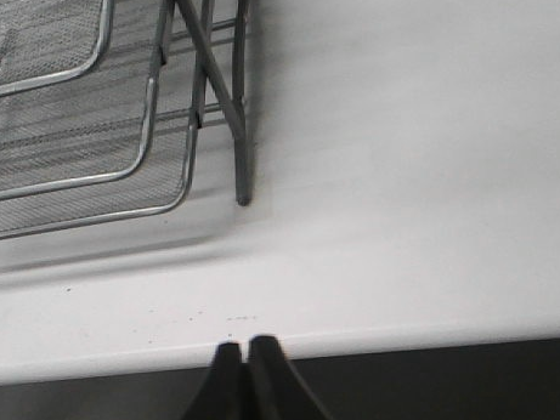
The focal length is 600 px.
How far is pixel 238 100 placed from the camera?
470 mm

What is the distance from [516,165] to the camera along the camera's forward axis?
396mm

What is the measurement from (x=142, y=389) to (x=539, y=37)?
106.4 cm

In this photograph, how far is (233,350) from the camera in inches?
4.30

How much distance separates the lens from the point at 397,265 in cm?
38.1

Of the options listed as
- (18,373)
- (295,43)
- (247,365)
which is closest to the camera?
(247,365)

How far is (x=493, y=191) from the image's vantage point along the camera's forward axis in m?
0.391

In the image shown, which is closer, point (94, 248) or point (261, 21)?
point (94, 248)

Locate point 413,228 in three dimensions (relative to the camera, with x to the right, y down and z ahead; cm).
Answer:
(8.6, 1.2, 39.2)

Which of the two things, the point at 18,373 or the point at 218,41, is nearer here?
the point at 18,373

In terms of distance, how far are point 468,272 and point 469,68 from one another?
165 mm

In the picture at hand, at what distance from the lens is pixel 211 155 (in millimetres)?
474

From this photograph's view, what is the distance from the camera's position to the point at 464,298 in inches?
14.12

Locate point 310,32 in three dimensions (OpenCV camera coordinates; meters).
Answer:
(0.025, -0.151, 0.517)

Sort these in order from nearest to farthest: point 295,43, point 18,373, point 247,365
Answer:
1. point 247,365
2. point 18,373
3. point 295,43

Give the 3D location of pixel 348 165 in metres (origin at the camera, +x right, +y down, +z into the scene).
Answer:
(0.048, -0.032, 0.433)

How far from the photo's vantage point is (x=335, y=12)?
1.712 ft

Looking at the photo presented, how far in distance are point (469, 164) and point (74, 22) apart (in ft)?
0.860

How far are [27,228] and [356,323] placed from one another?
0.244 meters

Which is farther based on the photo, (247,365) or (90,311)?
(90,311)

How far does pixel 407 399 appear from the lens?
3.356 feet

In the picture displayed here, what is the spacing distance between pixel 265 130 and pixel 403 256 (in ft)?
0.512

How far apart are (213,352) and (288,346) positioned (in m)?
0.050
